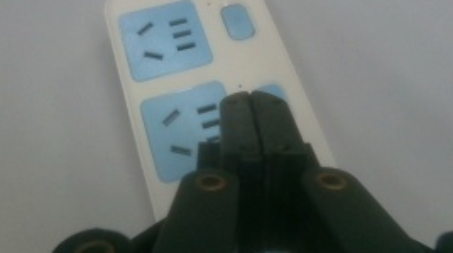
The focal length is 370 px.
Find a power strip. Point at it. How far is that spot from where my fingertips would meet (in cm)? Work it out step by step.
Where the fingertips would meet: pixel (246, 119), depth ~ 11.2 cm
Power strip: pixel (198, 49), depth ~ 15.6 cm
Forward = object depth - fingertip depth = 15.6 - 11.2 = 4.4 cm
Right of the fingertips ~ -1.7 cm
Down from the fingertips ~ -2.7 cm
Straight-line distance = sqrt(forward**2 + right**2 + down**2) = sqrt(4.4**2 + (-1.7)**2 + (-2.7)**2) = 5.4 cm
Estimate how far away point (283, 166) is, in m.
0.081
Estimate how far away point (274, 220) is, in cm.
8.1
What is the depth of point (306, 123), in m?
0.145
